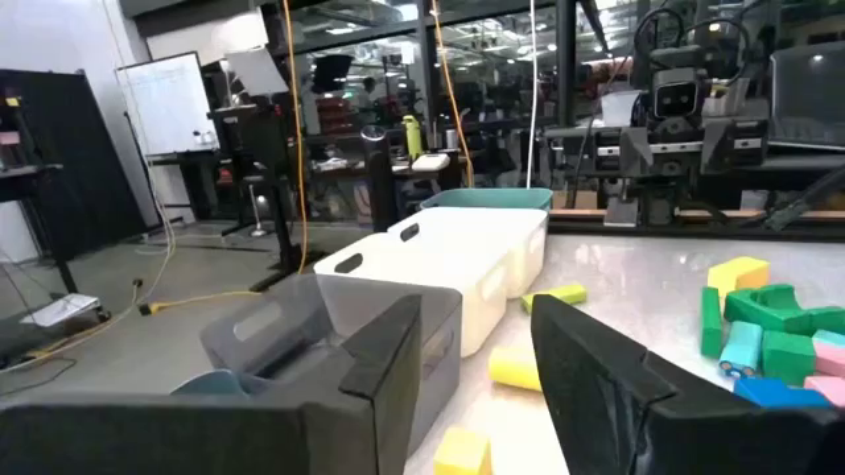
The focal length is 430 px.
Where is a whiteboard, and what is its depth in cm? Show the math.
Position in the image: (163, 87)
Edge pixels: (156, 61), (178, 152)
Size in the image = √((178 − 156)² + (152 − 61)²) = 94 px
Real size ≈ 82.5 cm
Distance from the camera = focal length × real size ÷ size in the image = 430 × 82.5 ÷ 94 = 377.4 cm
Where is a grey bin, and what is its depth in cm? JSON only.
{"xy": [268, 342], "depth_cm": 41.6}
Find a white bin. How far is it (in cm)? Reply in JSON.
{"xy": [379, 259], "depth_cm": 56.8}
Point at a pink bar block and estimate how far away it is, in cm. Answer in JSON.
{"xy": [823, 383], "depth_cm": 32.6}
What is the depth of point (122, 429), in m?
0.036
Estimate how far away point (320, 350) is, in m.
0.459
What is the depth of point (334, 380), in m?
0.064
